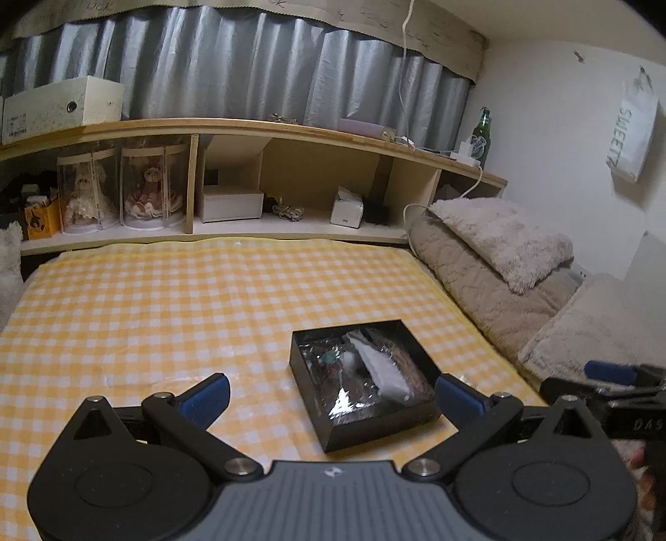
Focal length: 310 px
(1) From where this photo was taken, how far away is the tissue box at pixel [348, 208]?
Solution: The distance between the lens and the tissue box at pixel [348, 208] is 903 millimetres.
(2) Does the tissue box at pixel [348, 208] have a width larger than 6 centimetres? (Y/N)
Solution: Y.
